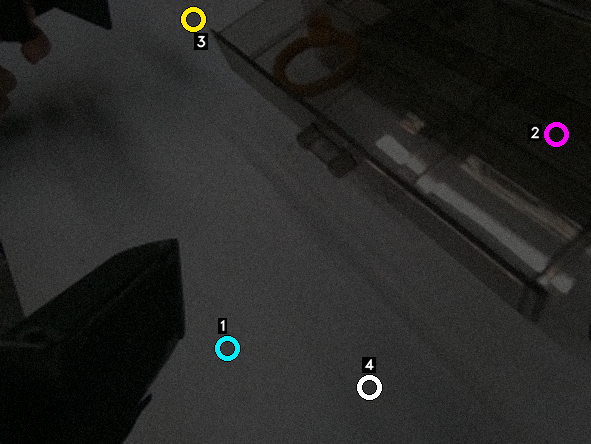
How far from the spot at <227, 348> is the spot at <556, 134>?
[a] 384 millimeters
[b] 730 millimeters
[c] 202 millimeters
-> [c] 202 millimeters
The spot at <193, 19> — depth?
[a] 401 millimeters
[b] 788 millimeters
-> [a] 401 millimeters
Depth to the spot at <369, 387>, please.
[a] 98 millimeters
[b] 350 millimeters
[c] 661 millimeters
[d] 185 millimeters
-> [d] 185 millimeters
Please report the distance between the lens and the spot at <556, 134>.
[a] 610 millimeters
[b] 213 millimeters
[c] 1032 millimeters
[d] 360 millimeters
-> [b] 213 millimeters
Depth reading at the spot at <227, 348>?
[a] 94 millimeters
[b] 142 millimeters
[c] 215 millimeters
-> [c] 215 millimeters
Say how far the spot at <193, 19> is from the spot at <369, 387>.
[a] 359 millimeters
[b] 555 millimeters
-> [a] 359 millimeters
